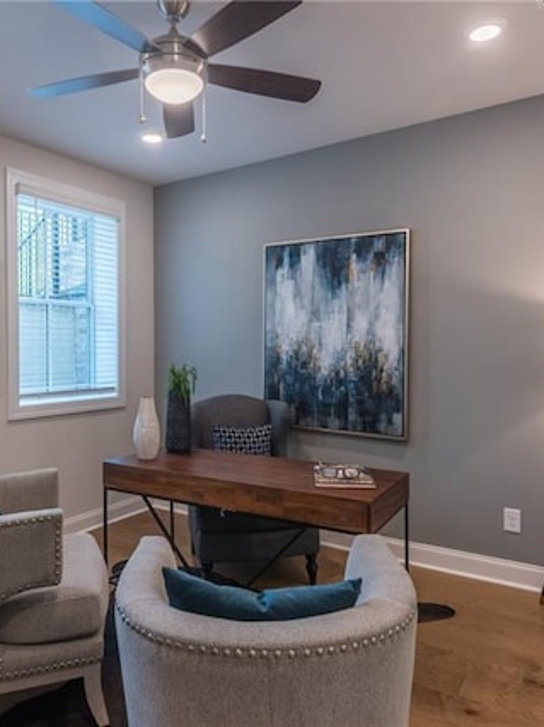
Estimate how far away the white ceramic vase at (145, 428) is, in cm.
282.2
